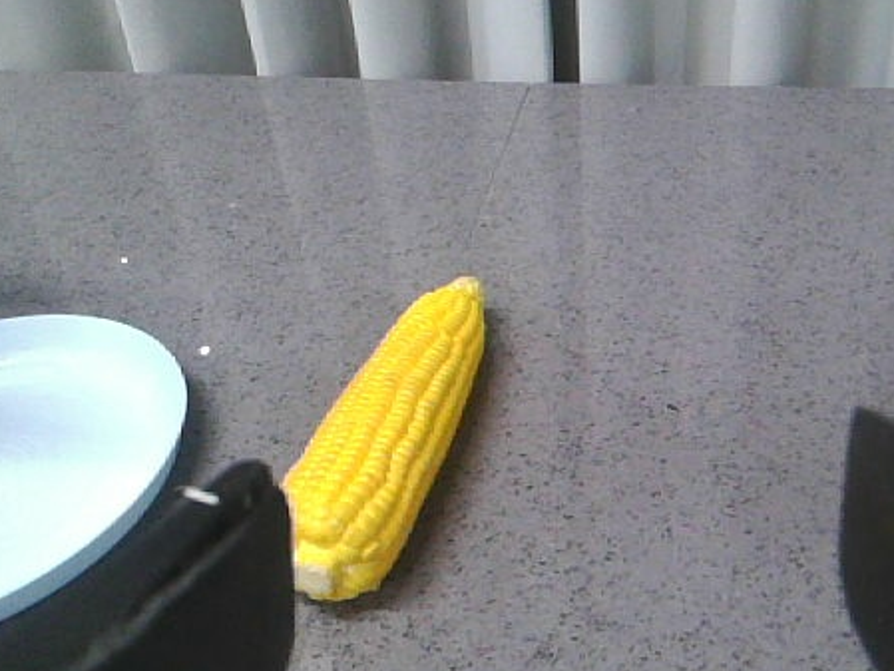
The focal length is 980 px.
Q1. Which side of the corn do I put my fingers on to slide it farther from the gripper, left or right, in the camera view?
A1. Right

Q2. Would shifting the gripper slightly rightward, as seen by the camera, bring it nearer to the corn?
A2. No

